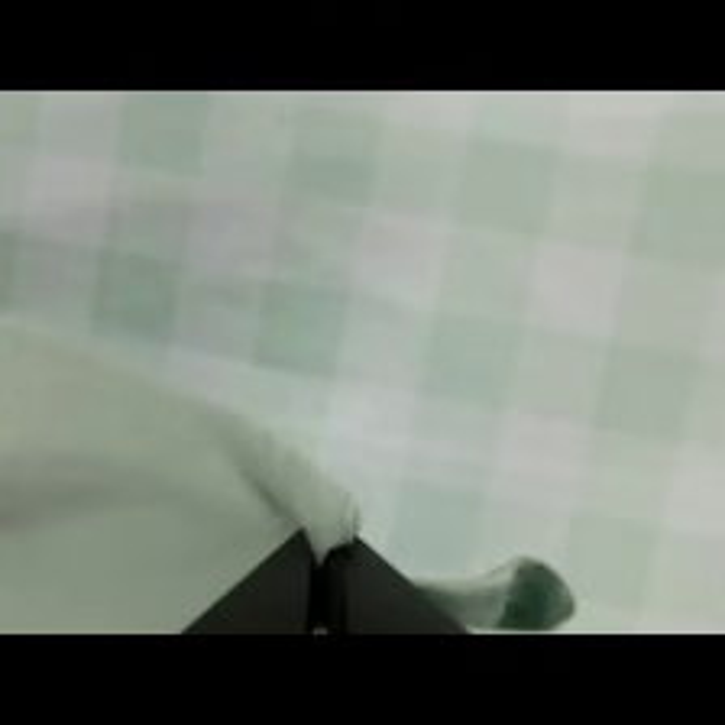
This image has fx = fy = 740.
Distance between the spot at (x=645, y=580) and the spot at (x=241, y=354) please
In m, please. -> 0.213
Would you say the spot at (x=241, y=354) sits under 0.63 m away from the camera? (yes/no) -> yes
ok so the spot at (x=448, y=334) and the spot at (x=289, y=587), which one is further away from the camera in this shot -> spot at (x=448, y=334)
Let me know whether the spot at (x=33, y=189) is farther from the camera than 0.82 m. (yes/no) -> no
